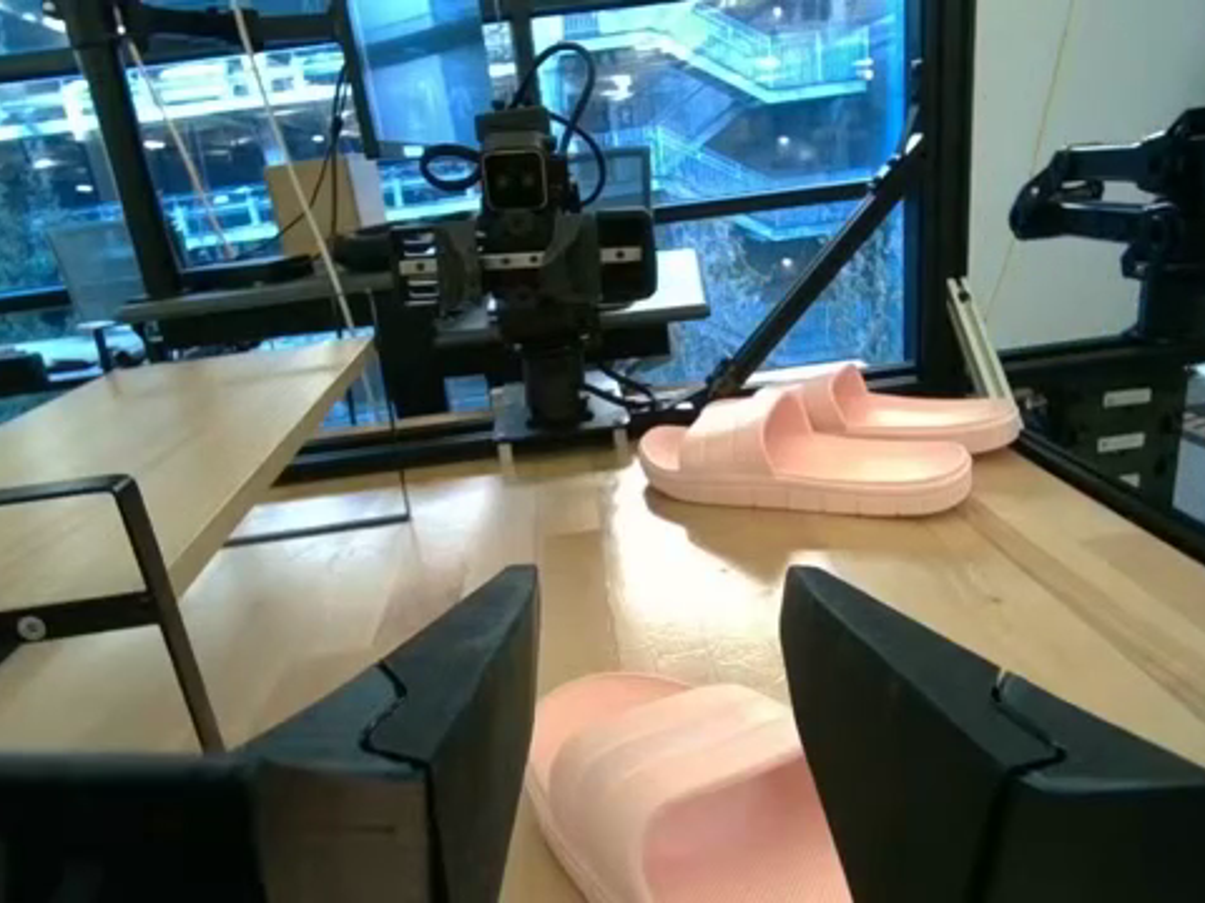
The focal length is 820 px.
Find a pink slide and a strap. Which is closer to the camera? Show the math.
Pink slide: at (749, 460), depth ≈ 57.3 cm
Strap: at (704, 738), depth ≈ 27.9 cm
Depths: 27.9 < 57.3
Answer: strap
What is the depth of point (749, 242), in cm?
344.3
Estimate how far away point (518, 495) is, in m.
0.67
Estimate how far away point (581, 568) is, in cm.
53.5
